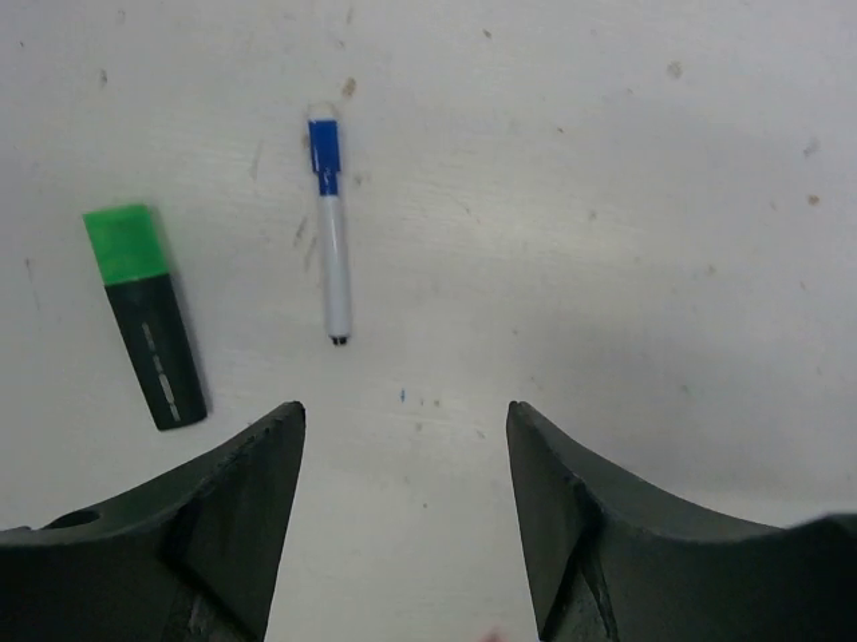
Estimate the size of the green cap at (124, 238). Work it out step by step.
Real span ≈ 3.2 cm
Edge pixels: (114, 207), (137, 278)
Span in the image = √((137 − 114)² + (278 − 207)²) = 75 px
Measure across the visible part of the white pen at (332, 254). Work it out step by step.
Real span ≈ 11.3 cm
Edge pixels: (320, 105), (340, 345)
Span in the image = √((340 − 320)² + (345 − 105)²) = 241 px
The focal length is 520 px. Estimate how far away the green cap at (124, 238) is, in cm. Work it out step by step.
Depth = focal length × real span / span in the image = 520 × 3.2 / 75 = 22.2 cm
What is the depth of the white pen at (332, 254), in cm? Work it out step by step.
Depth = focal length × real span / span in the image = 520 × 11.3 / 241 = 24.4 cm
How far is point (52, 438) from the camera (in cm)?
25.0
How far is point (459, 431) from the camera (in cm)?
27.8
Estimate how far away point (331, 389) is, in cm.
26.4
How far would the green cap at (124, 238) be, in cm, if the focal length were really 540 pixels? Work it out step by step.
Depth = focal length × real span / span in the image = 540 × 3.2 / 75 = 23.0 cm
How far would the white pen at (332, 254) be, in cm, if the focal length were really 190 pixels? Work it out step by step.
Depth = focal length × real span / span in the image = 190 × 11.3 / 241 = 8.9 cm
